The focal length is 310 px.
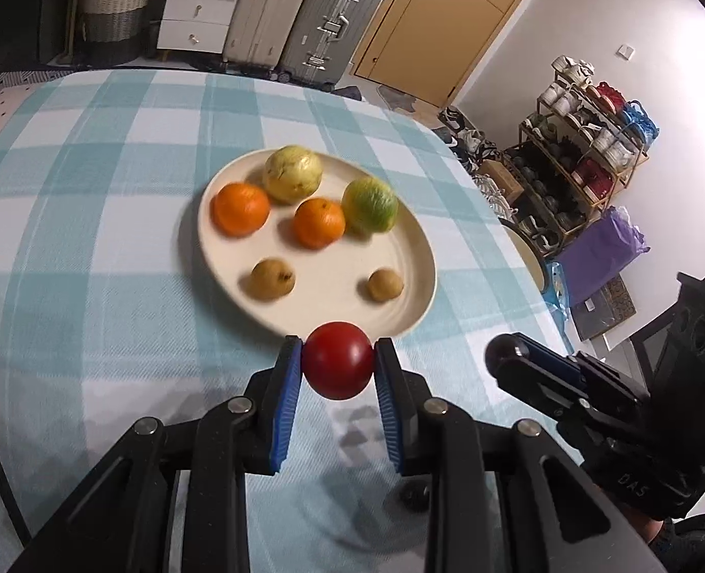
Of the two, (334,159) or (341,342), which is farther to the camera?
(334,159)

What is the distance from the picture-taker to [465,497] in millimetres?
51

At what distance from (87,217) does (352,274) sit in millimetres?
222

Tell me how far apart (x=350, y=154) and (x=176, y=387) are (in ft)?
1.041

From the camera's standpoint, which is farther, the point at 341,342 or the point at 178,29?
the point at 178,29

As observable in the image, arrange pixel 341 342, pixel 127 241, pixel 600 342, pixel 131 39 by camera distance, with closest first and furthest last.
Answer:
pixel 341 342
pixel 127 241
pixel 131 39
pixel 600 342

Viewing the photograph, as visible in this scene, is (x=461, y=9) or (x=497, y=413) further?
(x=461, y=9)

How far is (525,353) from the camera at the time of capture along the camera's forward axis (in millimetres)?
151

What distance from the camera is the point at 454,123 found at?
1962 mm

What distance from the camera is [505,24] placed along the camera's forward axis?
1.531m

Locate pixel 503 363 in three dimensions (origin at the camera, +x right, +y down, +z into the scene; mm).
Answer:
(73, 38, 137)

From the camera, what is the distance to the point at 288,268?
0.198 meters

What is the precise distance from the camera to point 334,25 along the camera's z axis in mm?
1107

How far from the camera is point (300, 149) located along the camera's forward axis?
235 millimetres

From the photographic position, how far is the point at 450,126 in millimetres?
1947

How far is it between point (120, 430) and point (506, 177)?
5.768ft

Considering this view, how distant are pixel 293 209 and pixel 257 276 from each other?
93mm

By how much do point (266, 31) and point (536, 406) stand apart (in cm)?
163.8

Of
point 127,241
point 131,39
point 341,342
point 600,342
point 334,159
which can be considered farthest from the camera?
point 600,342

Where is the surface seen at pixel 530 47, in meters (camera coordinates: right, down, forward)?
(1.325, -1.682, 1.493)

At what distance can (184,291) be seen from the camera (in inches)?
7.38

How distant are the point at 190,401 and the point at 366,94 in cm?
200.9

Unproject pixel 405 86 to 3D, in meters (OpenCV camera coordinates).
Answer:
(0.425, -1.506, 2.019)
